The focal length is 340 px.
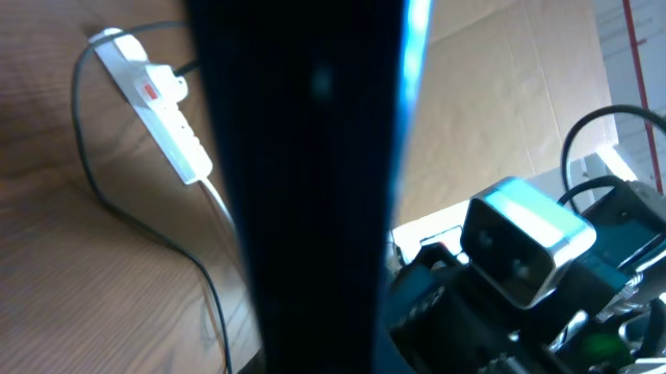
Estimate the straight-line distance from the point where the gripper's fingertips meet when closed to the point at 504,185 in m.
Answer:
0.086

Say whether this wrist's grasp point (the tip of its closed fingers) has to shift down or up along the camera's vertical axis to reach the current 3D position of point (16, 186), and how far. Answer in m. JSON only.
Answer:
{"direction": "up", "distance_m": 0.034}

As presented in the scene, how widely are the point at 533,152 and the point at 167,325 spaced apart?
33.52 inches

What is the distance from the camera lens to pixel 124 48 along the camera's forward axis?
405 mm

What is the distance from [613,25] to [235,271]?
3211 mm

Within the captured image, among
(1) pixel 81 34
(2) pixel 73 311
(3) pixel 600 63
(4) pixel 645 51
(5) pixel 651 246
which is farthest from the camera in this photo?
(4) pixel 645 51

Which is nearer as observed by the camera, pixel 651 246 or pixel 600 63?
pixel 651 246

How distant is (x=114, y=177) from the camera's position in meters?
0.355

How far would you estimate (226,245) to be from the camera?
49.6 centimetres

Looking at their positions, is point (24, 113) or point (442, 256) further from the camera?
point (24, 113)

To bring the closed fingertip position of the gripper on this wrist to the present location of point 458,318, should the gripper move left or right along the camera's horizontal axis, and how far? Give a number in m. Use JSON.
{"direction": "right", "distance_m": 0.058}

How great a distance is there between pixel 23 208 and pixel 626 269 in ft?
1.303

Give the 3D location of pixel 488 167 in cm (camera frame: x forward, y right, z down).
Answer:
(85.7, 38.8, -4.9)

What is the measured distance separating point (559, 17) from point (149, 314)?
902 millimetres

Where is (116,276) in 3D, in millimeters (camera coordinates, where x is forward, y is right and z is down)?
(306, -201, 82)

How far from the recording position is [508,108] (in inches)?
31.37

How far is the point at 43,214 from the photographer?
0.268 m

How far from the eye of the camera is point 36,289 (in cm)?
24.2

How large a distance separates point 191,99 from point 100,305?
0.401 m

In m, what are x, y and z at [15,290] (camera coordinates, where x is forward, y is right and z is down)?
(0.230, -0.220, 0.071)

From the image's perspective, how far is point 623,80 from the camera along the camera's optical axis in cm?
257.9

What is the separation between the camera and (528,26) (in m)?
0.725

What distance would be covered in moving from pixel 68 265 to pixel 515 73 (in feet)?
2.822

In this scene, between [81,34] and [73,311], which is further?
[81,34]

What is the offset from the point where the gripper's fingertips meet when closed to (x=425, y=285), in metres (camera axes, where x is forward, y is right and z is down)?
(0.071, 0.045, 0.015)

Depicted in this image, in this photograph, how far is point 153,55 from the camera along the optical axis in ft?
1.725

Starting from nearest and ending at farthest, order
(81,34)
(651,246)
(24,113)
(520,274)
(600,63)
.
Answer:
(520,274) → (651,246) → (24,113) → (81,34) → (600,63)
